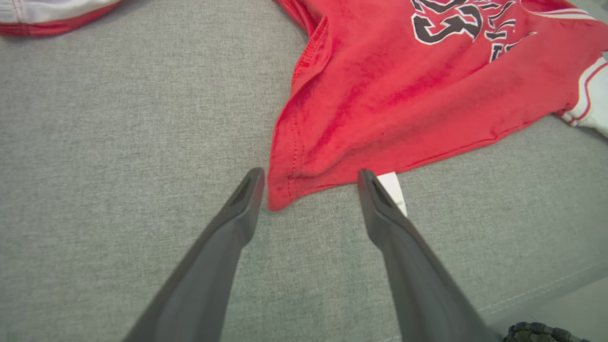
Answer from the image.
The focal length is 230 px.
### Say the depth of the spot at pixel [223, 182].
The camera is 0.134 metres from the spot at pixel [223, 182].

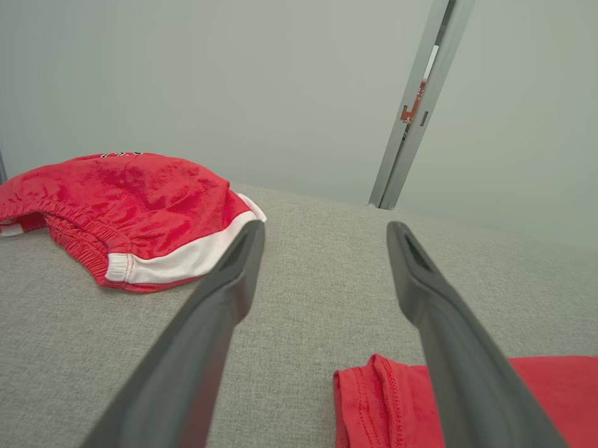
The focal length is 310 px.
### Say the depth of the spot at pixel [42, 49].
The camera is 0.653 metres from the spot at pixel [42, 49].

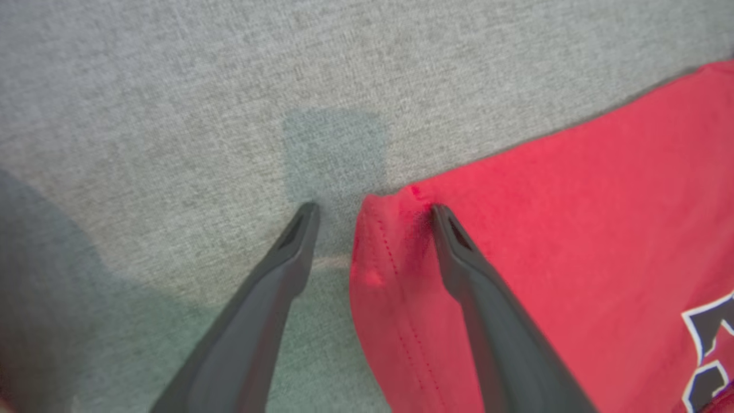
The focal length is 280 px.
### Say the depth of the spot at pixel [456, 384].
The camera is 0.107 metres from the spot at pixel [456, 384].

